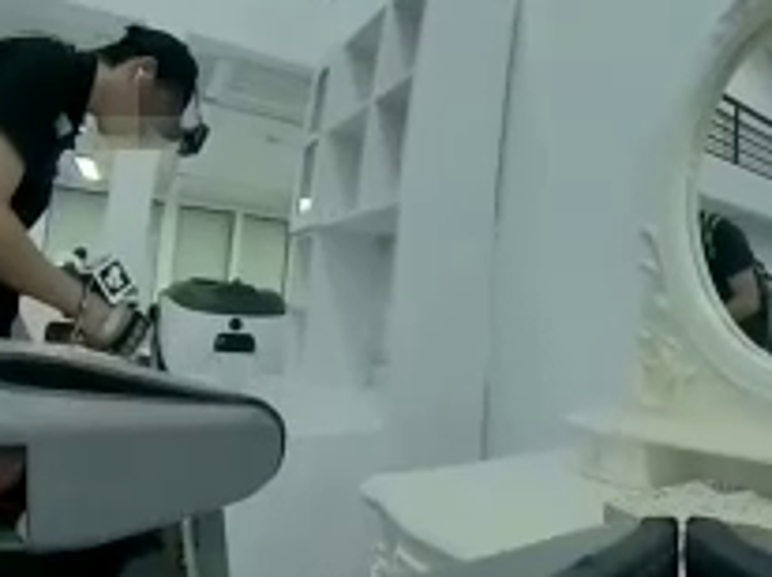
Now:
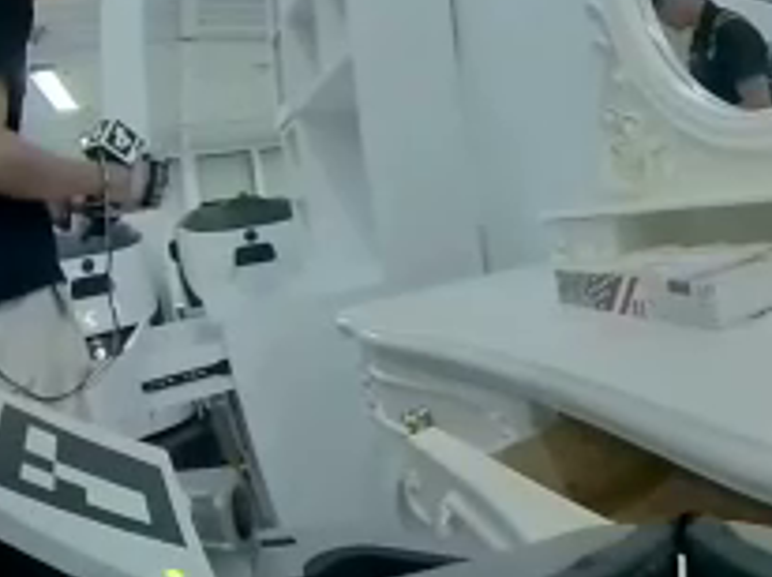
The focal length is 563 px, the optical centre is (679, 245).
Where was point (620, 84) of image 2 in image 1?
[662, 309]
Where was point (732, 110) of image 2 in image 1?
[765, 358]
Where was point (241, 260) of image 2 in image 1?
[220, 346]
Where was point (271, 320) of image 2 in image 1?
hidden
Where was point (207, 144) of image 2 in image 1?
[201, 197]
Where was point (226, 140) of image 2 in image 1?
[220, 198]
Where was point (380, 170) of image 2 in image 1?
[404, 321]
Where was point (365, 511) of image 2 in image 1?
out of view
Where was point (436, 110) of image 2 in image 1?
[467, 271]
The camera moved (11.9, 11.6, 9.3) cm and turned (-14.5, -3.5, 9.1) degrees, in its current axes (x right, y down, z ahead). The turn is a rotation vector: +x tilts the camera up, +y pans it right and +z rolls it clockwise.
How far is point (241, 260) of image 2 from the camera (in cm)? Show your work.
In image 1: (220, 346)
Lens distortion: too large to triangulate
Depth by eye ≈ 194.8 cm
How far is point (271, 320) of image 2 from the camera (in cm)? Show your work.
In image 1: hidden, so can't triangulate
Depth by eye ≈ 95.2 cm
